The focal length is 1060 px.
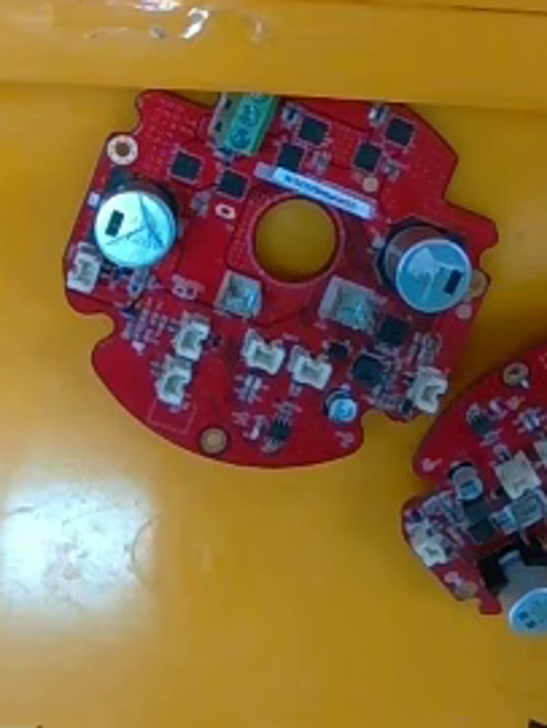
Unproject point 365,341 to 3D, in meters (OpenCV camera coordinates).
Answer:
(0.021, -0.005, 0.239)

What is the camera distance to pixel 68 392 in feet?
0.826

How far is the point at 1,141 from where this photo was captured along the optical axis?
22.3 cm

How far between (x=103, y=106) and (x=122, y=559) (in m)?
0.118

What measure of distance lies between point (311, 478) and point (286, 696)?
72mm

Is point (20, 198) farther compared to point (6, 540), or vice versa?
point (6, 540)

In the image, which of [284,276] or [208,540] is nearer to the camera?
[284,276]

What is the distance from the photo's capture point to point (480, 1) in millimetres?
156

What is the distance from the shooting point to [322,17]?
0.511ft

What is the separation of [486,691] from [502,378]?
107 millimetres

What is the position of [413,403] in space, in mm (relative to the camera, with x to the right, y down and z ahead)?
(32, 9, 246)

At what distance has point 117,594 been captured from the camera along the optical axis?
28.1cm

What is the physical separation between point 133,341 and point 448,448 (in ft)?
0.258

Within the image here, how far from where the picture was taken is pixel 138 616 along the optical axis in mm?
285

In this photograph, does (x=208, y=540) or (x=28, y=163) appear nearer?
(x=28, y=163)

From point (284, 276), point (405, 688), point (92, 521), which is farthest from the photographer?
point (405, 688)

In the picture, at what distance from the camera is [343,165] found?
221 millimetres

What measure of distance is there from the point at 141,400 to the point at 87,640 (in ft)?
0.269

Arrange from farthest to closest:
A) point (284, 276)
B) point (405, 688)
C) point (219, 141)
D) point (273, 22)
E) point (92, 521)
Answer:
point (405, 688), point (92, 521), point (284, 276), point (219, 141), point (273, 22)

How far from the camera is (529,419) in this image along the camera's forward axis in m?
0.250

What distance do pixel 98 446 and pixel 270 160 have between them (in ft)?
0.279

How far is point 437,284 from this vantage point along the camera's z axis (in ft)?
0.745

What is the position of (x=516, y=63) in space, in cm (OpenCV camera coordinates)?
(3.8, -4.7, 16.1)
